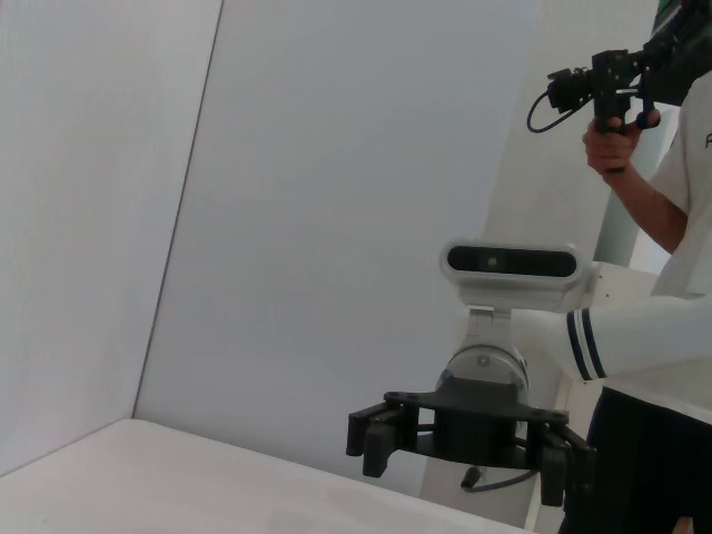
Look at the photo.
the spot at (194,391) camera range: 89.7 cm
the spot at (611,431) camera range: 114.6 cm
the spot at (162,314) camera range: 89.8 cm
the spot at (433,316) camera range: 86.4 cm
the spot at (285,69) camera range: 87.7 cm
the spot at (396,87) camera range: 86.6 cm
